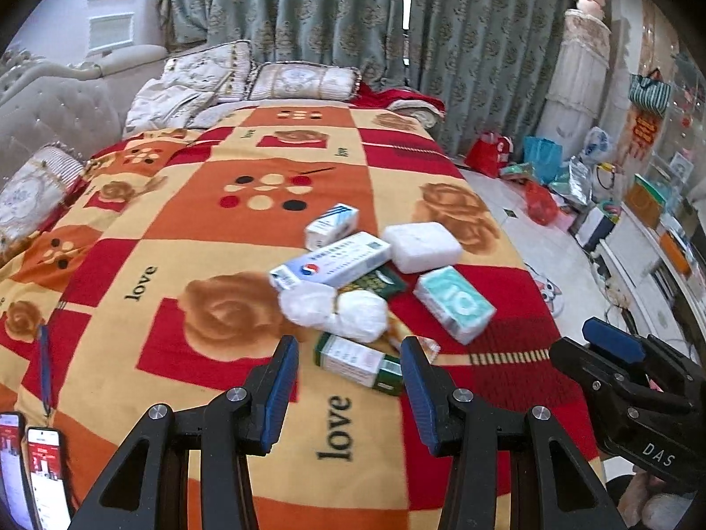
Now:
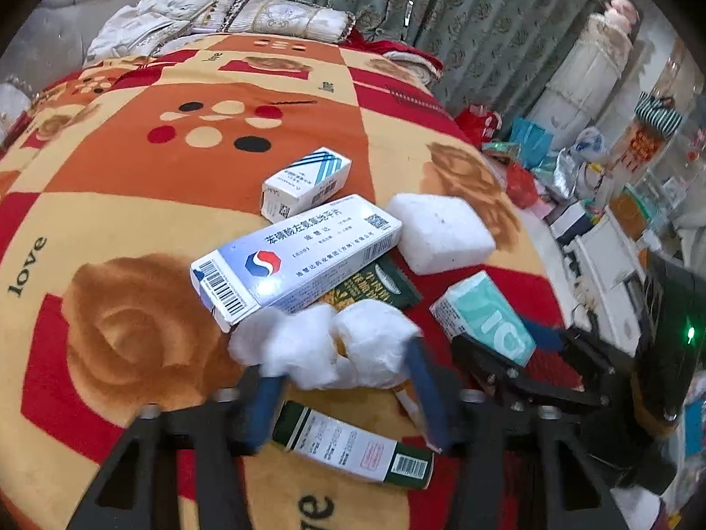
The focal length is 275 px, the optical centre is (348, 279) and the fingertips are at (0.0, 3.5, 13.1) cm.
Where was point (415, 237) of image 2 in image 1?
[398, 251]
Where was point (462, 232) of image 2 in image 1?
[433, 244]
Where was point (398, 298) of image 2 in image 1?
[392, 286]
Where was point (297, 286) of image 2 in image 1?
[327, 278]
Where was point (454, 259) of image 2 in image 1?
[426, 261]
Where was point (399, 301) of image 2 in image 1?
[392, 288]
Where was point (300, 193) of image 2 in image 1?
[327, 232]
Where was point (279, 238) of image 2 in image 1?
[317, 257]
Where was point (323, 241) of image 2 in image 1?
[342, 257]
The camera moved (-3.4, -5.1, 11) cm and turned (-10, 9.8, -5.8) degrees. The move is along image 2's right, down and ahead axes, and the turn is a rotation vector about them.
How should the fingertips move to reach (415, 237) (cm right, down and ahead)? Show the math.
Match in image 1: (398, 251)
Lens distortion: small
Without the rotation = (398, 251) rotated by (10, -9.8, 5.8) degrees = (356, 205)
Disparity in x = 356 - 415 = -59 px
Pixels from centre = 356 - 348 = 8 px
Depth = (focal length × move right - pixels from centre × move ahead) / disparity = (275 × (-3.4) - 8 × 11) / (-59) = (-935 - 88) / (-59) = -1023 / (-59) = 17.3 cm
Right of the camera = (x - centre x) × depth / focal length = (415 - 348) × 17.3 / 275 = 4.2 cm
Down from the camera = (y - centre y) × depth / focal length = (237 - 279) × 17.3 / 275 = -2.6 cm
From the fingertips = (right, down, depth) - fingertips = (4.2, -2.6, 17.3) - (0.0, 3.5, 13.1) = (4.2, -6.1, 4.2) cm
Between the fingers? no
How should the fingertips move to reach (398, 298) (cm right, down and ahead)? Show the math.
Match in image 1: (392, 286)
Lens distortion: small
Without the rotation = (392, 286) rotated by (10, -9.8, 5.8) degrees = (346, 240)
Disparity in y = 240 - 298 = -58 px
Pixels from centre = 240 - 279 = -39 px
Depth = (focal length × move down - pixels from centre × move ahead) / disparity = (275 × (-5.1) - (-39) × 11) / (-58) = (-1402.5 - (-429)) / (-58) = -973.5 / (-58) = 16.8 cm
Right of the camera = (x - centre x) × depth / focal length = (398 - 348) × 16.8 / 275 = 3.1 cm
Down from the camera = (y - centre y) × depth / focal length = (298 - 279) × 16.8 / 275 = 1.2 cm
From the fingertips = (right, down, depth) - fingertips = (3.1, 1.2, 16.8) - (0.0, 3.5, 13.1) = (3.1, -2.3, 3.7) cm
Between the fingers? no
